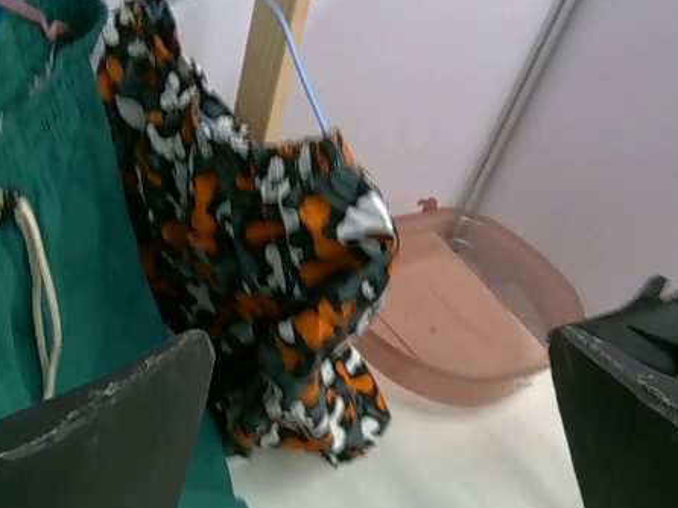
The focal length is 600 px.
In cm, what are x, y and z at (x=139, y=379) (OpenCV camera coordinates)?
(-3.6, 2.3, 10.9)

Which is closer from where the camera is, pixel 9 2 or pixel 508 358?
pixel 9 2

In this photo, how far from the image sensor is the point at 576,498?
2.437ft

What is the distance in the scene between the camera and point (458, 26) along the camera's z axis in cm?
85.1

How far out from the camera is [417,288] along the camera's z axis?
98.6 cm

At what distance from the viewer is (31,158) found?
0.383 metres

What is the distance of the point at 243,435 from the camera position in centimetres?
56.1

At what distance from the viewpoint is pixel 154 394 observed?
115mm

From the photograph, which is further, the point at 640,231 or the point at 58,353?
the point at 640,231

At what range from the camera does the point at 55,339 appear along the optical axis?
0.400m

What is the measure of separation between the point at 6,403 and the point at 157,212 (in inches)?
11.03

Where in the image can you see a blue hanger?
(297, 66)

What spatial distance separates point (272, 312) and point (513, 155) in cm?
72.3

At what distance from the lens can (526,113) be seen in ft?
3.346

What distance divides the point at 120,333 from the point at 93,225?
4.22 inches

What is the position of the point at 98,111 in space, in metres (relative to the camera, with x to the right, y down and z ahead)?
(-0.200, -0.119, 0.504)

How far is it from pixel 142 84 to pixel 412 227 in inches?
21.09

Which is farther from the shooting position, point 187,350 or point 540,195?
point 540,195
